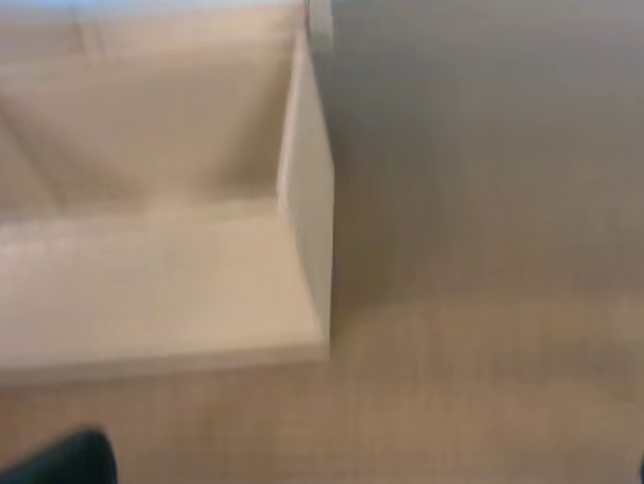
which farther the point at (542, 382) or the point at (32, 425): The point at (32, 425).
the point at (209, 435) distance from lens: 25.8 cm.
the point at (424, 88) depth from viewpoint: 43.4 cm.
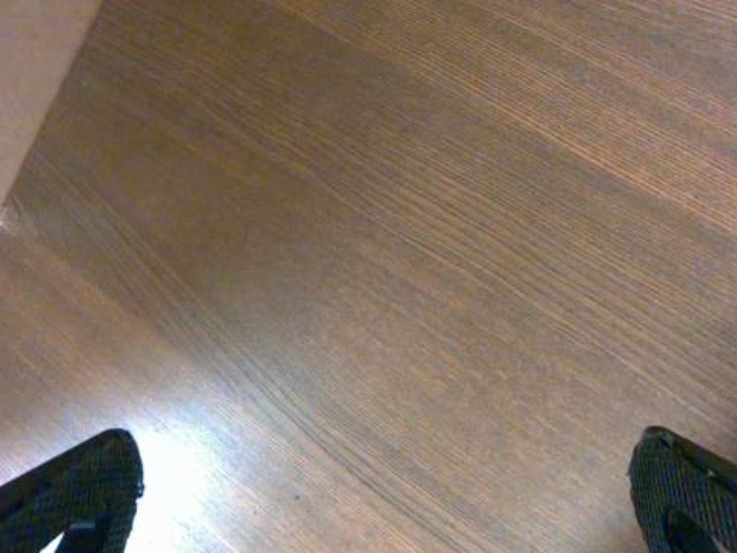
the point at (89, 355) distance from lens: 44.1 cm.
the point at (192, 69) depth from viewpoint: 42.6 cm.
